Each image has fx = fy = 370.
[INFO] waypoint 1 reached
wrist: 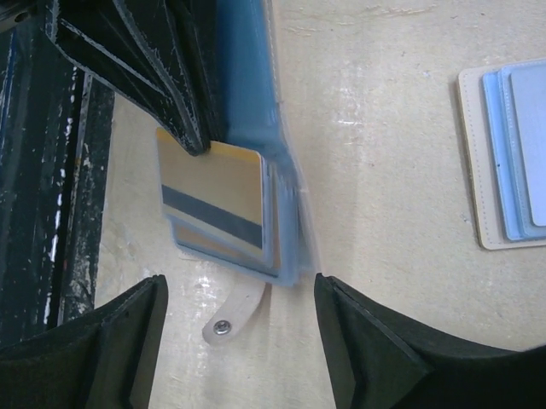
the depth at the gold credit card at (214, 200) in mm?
191 millimetres
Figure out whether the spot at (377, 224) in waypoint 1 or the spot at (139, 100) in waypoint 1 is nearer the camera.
the spot at (139, 100) in waypoint 1
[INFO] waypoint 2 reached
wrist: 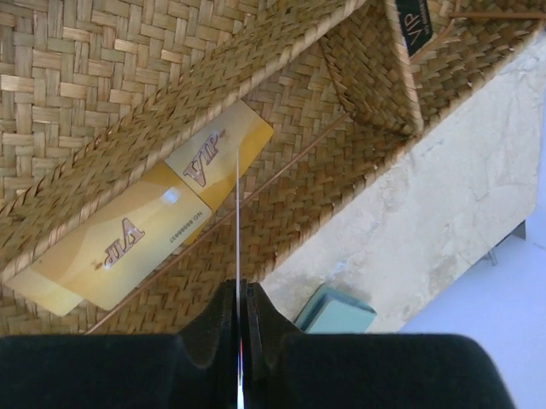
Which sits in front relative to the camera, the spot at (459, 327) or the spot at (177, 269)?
the spot at (177, 269)
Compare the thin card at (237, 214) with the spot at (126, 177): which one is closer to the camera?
the spot at (126, 177)
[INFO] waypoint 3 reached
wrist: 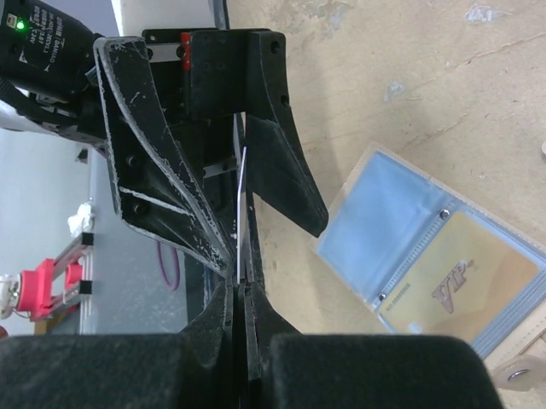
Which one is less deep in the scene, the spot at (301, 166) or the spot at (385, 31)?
the spot at (301, 166)
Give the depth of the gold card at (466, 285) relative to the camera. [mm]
231 millimetres
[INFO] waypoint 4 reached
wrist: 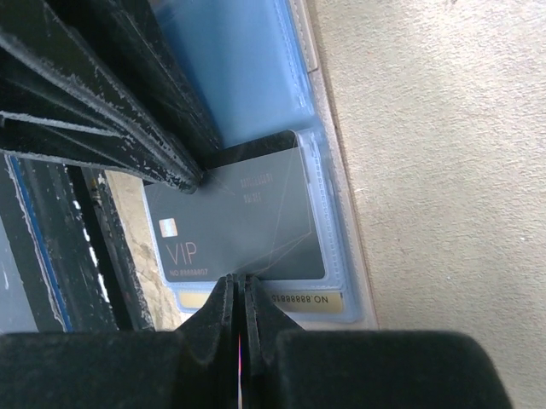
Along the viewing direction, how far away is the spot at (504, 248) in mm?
115 millimetres
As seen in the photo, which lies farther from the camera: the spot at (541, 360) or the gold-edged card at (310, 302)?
the gold-edged card at (310, 302)
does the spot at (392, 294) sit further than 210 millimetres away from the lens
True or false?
false
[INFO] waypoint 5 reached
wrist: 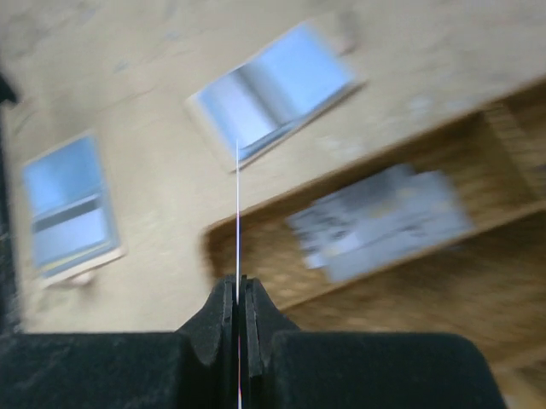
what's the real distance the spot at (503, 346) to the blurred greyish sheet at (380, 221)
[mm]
131 millimetres
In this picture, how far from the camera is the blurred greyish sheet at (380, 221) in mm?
334 millimetres
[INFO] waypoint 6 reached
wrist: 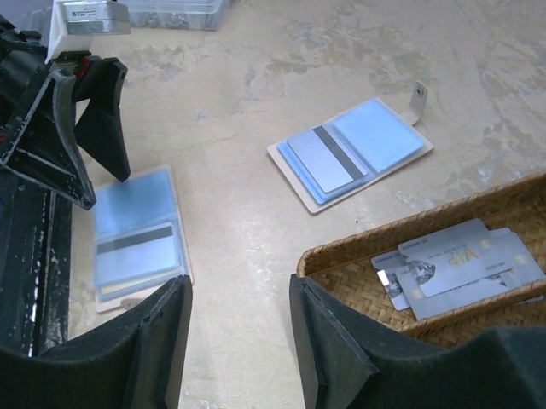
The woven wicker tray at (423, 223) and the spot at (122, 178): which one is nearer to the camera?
the woven wicker tray at (423, 223)
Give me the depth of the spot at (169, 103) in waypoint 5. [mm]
417 millimetres
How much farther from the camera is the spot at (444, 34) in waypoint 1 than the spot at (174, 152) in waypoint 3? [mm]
57 millimetres
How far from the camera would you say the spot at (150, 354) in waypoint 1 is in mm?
118 millimetres
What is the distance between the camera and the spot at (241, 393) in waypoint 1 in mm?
231 millimetres
